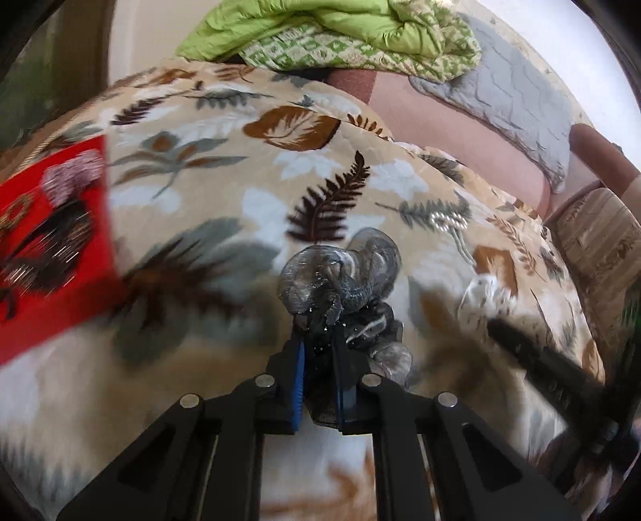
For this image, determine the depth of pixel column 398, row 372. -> Its depth is about 0.113 meters.
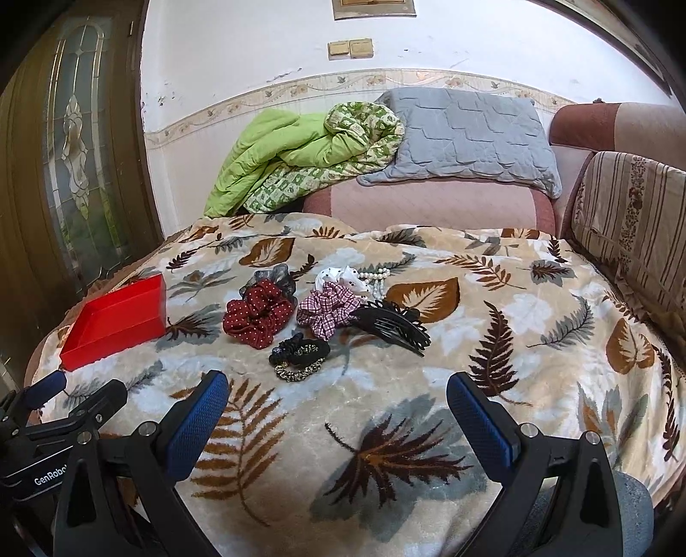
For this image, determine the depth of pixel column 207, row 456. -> Its depth is about 0.199 meters.
